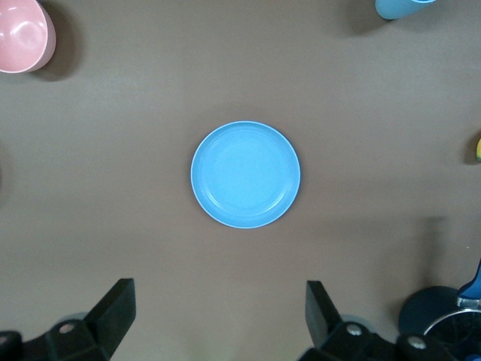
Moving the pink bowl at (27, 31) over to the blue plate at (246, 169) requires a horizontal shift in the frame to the right.
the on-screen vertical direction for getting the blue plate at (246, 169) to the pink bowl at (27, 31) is up
